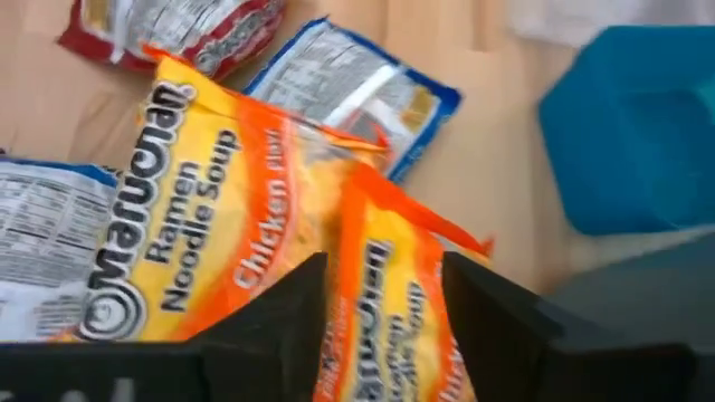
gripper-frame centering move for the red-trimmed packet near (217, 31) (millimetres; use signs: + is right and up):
(-86, +74)
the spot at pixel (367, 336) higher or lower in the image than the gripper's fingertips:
lower
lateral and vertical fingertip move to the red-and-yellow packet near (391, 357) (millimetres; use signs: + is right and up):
(+4, -58)
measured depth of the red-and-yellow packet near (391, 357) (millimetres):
151
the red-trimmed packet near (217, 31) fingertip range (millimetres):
165
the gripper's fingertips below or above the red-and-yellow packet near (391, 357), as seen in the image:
above
